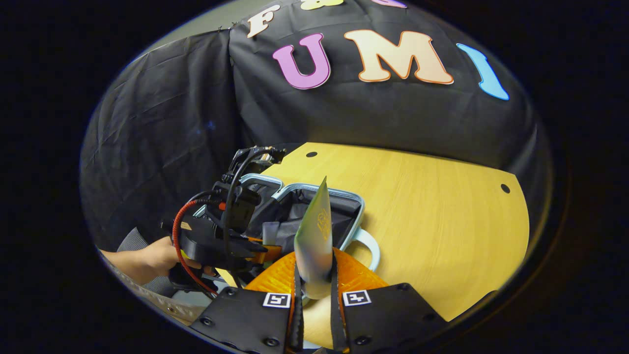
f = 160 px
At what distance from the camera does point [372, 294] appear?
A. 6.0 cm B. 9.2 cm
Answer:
A
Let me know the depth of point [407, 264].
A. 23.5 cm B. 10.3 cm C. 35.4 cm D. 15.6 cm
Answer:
A
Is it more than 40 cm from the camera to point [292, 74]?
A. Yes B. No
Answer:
A
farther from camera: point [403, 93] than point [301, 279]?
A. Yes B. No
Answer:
A
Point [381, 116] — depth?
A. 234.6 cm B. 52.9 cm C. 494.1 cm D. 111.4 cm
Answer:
B
